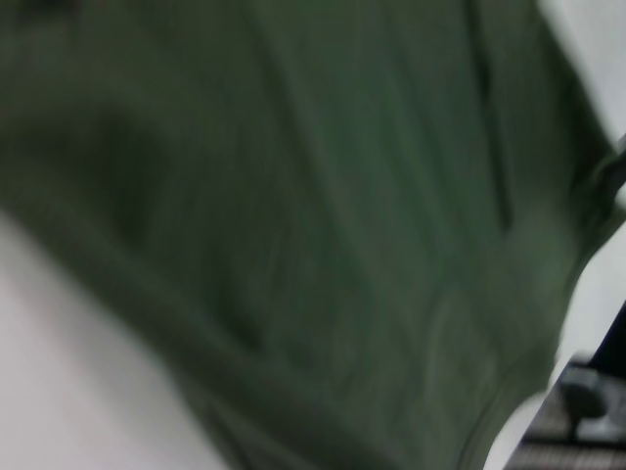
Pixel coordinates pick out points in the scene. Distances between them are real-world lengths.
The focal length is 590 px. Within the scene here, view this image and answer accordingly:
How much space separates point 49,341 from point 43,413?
21 millimetres

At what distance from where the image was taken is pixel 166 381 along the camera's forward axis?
0.21 metres

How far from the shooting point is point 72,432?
7.22 inches

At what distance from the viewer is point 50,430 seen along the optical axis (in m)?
0.18

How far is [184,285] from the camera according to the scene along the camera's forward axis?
218mm

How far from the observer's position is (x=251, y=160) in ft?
0.80

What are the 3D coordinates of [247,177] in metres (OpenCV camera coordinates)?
(-0.024, -0.025, 0.241)

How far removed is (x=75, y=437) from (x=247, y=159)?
0.12 metres

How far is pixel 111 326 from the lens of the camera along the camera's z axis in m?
0.20

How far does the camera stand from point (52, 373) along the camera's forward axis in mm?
181

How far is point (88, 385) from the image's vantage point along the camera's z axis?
0.618 feet

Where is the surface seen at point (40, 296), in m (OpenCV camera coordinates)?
(-0.080, 0.017, 0.181)

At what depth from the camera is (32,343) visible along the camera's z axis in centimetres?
17.8

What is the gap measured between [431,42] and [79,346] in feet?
0.83

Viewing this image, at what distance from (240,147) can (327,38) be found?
2.95 inches

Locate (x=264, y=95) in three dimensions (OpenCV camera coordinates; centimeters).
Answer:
(-1.7, -5.9, 24.6)

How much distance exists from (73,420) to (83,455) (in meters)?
0.01
